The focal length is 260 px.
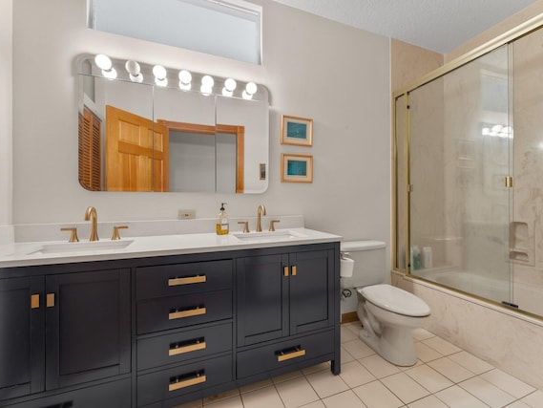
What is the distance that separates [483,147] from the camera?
2157 millimetres

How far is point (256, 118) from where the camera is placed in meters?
2.01

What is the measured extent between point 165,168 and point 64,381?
1.21 meters

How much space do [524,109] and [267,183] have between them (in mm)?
2203

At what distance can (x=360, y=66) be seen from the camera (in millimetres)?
2376

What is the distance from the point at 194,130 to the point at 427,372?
226 cm

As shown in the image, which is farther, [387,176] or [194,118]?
[387,176]

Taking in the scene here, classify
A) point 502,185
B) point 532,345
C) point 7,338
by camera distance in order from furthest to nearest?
1. point 502,185
2. point 532,345
3. point 7,338

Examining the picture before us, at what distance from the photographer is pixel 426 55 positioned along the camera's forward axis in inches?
104

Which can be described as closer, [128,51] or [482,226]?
[128,51]

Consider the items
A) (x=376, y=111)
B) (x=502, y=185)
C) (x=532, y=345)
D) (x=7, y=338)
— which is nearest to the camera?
(x=7, y=338)

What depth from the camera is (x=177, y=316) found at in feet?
4.33

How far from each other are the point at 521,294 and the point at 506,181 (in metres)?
0.89

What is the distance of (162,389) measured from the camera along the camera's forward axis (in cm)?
132

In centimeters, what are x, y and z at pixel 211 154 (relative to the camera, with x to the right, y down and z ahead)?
(-43, -36, 190)

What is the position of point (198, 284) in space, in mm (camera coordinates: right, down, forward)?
(-374, 416, 1365)

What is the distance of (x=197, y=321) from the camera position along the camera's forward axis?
53.7 inches

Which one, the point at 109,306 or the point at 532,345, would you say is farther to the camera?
the point at 532,345

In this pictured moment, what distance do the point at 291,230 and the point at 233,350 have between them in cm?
90

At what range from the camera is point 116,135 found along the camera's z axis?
5.59ft

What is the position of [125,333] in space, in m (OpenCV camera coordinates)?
(-0.68, 0.61, 1.25)

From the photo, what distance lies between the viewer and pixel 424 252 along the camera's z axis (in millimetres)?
2396

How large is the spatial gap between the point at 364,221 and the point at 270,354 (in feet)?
4.74
